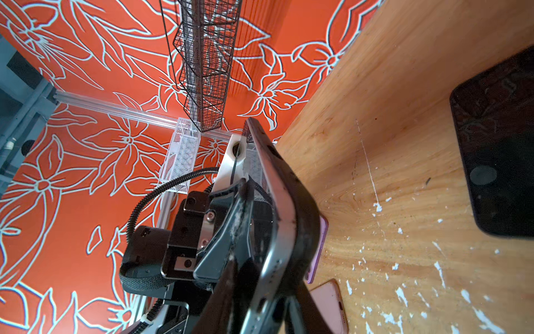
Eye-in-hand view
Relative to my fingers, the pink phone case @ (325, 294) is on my right.
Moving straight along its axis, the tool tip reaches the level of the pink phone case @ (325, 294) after 0.15 metres.
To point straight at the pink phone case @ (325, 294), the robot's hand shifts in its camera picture down.
